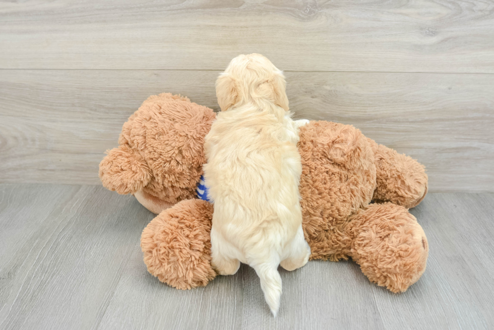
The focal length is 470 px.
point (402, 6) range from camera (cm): 70.5
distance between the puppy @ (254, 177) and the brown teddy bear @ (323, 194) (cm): 12.1
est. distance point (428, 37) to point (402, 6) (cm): 6.5
